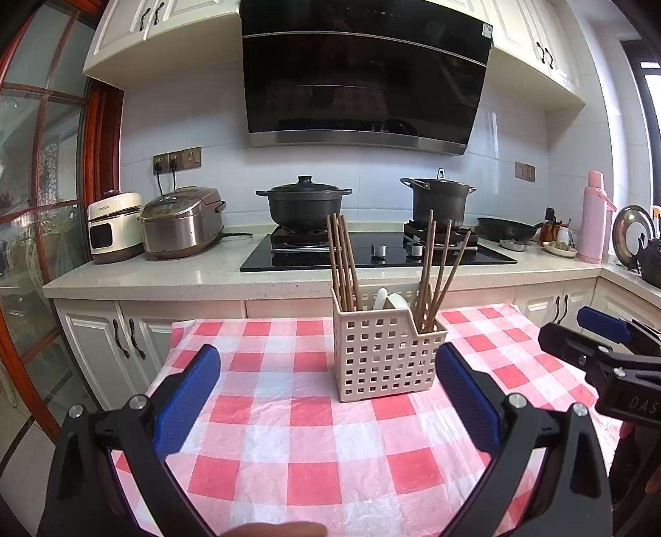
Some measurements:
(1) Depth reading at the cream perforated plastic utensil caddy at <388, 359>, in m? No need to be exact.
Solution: 0.32 m
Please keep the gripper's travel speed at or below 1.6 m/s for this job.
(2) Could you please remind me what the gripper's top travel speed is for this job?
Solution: The gripper's top travel speed for this job is 1.6 m/s.
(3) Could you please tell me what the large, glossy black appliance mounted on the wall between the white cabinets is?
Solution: A range hood
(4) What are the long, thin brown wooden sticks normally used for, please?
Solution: Picking up food
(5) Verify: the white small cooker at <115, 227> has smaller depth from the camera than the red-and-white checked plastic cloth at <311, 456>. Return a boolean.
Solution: False
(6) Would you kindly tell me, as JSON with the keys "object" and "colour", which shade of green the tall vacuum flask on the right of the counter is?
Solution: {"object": "tall vacuum flask", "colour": "pink, not green"}
